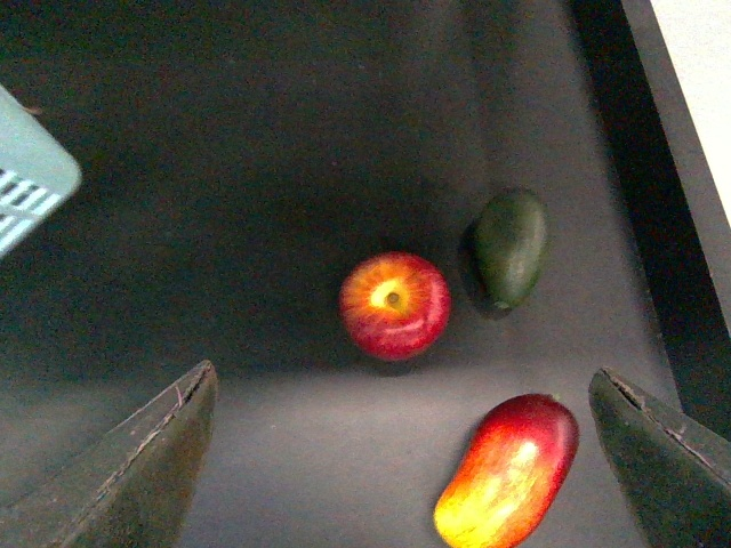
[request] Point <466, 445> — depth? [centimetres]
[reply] 31.4 cm
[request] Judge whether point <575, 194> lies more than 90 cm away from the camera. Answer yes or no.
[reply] No
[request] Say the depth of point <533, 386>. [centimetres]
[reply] 33.1 cm
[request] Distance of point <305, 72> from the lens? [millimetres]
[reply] 411 mm
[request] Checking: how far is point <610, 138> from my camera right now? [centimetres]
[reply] 39.1 cm
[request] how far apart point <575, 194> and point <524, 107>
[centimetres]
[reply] 9.5 cm
